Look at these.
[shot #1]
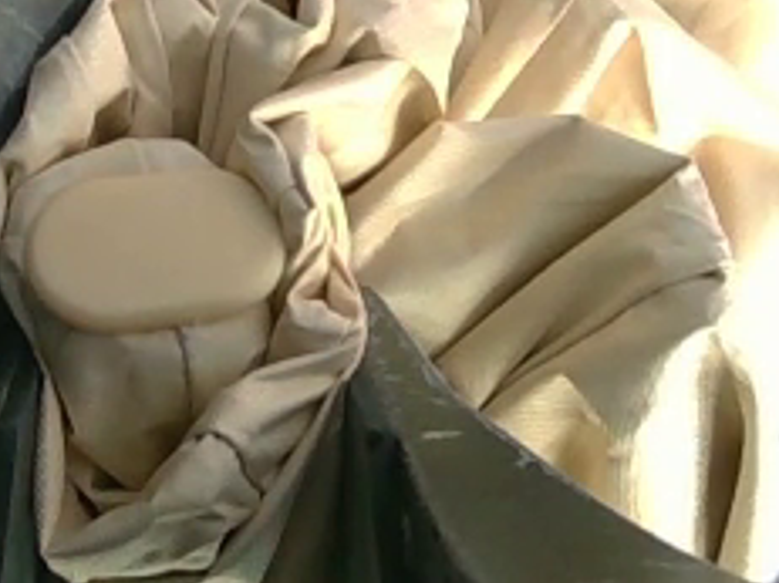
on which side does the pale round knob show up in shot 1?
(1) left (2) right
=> 1
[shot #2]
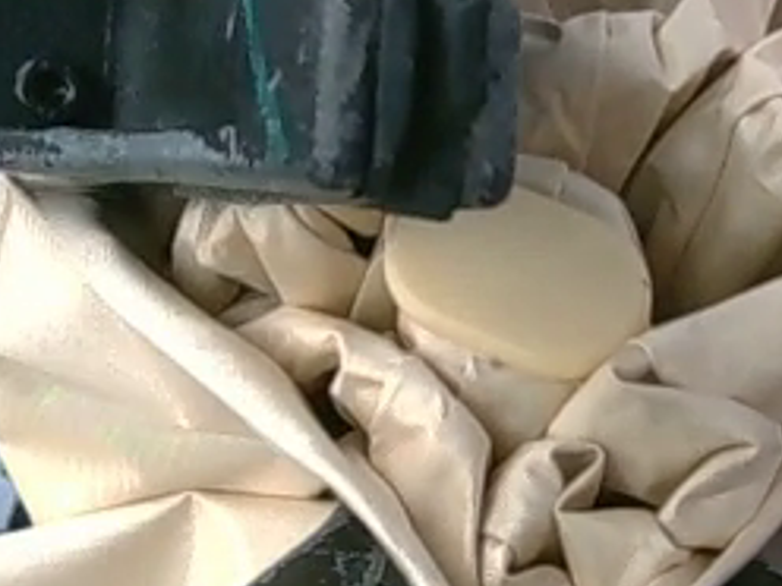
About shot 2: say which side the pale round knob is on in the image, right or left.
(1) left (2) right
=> 2
